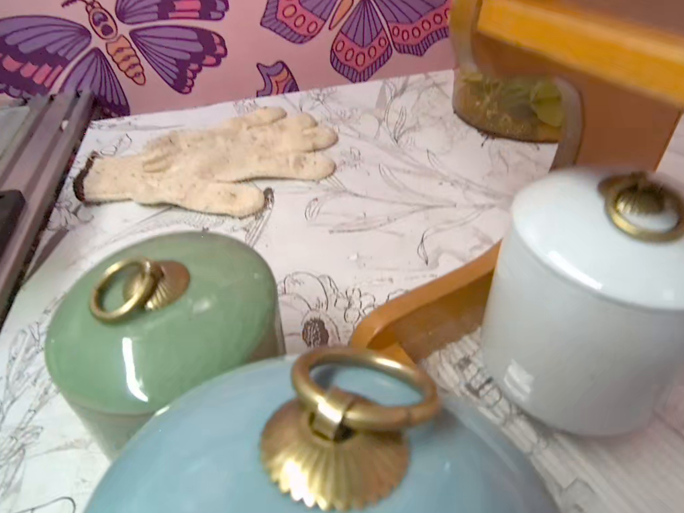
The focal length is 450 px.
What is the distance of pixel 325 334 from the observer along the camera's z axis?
0.838 ft

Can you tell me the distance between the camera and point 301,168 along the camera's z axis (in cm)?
37.5

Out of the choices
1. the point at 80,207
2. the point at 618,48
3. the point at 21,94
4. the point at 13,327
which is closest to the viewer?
the point at 618,48

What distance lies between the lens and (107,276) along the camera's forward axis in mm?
152

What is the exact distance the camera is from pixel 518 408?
21.8cm

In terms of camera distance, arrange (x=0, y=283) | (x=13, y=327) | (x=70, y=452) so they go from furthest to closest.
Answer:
1. (x=0, y=283)
2. (x=13, y=327)
3. (x=70, y=452)

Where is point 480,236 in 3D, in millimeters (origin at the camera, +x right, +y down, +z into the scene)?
(94, -13, 315)

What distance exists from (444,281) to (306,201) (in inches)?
6.20

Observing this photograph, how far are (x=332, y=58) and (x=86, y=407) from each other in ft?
1.716

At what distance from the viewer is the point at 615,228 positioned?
0.151m

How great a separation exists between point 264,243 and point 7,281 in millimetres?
175

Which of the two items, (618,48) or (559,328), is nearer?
(618,48)

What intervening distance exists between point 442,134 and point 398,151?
0.049 m

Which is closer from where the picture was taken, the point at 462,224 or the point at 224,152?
the point at 462,224

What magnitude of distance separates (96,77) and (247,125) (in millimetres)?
235

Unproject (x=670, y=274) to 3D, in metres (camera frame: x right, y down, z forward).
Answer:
(0.099, 0.005, 0.143)

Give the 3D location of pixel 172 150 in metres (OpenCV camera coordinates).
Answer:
(-0.151, -0.087, 0.393)

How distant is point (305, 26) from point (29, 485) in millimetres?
505

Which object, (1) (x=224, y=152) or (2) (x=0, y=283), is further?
(1) (x=224, y=152)

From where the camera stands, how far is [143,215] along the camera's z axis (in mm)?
345

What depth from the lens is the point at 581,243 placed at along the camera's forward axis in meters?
0.153

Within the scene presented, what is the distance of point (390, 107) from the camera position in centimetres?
46.5

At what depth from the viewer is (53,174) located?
0.393 metres
